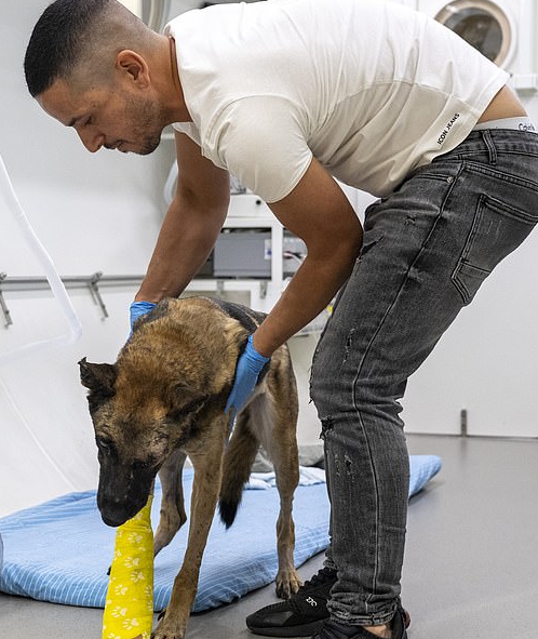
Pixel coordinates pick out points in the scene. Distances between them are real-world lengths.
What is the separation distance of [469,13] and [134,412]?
4.07 m

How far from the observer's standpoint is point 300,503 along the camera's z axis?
357cm

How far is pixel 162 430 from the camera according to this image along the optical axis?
2.12 m

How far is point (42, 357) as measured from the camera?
3.71 metres

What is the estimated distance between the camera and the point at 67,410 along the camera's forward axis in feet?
12.5

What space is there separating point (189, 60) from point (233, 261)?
290 cm

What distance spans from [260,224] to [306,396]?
107cm

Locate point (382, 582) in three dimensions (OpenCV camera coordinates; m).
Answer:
(0.23, 0.52, 1.97)

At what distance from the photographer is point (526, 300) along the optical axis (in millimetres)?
5387

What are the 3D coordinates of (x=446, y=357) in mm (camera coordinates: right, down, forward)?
(984, 210, 5520)

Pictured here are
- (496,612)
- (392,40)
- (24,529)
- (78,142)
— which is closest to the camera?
(392,40)

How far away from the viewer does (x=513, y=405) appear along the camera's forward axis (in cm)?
544

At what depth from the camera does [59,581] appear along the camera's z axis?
2.61 metres

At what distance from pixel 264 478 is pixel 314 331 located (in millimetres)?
1286

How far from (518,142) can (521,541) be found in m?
1.66

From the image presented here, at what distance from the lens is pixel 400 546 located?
1.99 meters

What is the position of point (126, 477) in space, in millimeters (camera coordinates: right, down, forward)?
(-300, 333, 2096)

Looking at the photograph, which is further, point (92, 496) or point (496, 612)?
point (92, 496)

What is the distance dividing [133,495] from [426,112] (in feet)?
3.24

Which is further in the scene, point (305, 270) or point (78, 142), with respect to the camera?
point (78, 142)

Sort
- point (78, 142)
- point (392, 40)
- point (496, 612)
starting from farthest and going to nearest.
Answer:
point (78, 142)
point (496, 612)
point (392, 40)

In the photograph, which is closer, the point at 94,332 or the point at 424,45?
the point at 424,45

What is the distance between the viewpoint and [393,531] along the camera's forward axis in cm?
197
